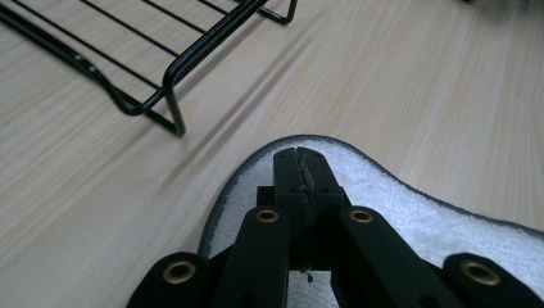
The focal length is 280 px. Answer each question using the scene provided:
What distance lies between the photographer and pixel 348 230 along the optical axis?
66 mm

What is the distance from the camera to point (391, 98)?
0.552ft

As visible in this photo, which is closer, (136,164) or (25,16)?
(136,164)

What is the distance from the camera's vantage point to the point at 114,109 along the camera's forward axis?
0.459 ft

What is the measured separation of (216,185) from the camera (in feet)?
0.422

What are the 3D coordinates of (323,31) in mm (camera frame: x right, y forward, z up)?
(35, 189, 84)

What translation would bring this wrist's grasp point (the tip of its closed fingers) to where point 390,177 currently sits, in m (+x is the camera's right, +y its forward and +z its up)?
(0.045, 0.015, -0.003)

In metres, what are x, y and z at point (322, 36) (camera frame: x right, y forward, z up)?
(0.034, 0.186, 0.079)

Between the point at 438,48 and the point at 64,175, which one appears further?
the point at 438,48

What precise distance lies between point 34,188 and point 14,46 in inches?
3.46

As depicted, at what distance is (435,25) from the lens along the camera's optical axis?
209 mm

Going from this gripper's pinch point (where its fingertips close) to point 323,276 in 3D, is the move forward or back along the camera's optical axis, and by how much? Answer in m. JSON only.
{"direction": "back", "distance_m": 0.021}

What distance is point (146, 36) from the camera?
163 mm

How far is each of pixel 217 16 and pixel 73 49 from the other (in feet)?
0.280

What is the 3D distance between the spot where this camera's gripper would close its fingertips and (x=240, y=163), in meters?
0.032

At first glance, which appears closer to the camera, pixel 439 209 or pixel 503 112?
pixel 439 209

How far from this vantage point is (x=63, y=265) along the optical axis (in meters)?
0.106

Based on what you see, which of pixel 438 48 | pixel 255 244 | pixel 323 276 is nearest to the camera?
pixel 255 244

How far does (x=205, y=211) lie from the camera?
12.2 cm

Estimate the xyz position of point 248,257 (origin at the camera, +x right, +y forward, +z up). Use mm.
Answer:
(-5, 57, -21)

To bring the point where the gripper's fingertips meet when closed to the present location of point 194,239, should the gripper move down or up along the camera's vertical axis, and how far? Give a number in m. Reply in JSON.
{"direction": "down", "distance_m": 0.028}

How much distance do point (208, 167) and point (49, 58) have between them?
0.357 ft

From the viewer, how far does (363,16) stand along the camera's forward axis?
0.667 feet

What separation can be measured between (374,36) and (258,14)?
81 millimetres

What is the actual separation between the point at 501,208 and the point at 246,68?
156 mm

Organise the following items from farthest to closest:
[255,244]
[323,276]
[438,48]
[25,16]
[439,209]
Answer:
[438,48] > [25,16] > [439,209] > [323,276] > [255,244]

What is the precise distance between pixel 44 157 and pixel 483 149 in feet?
0.743
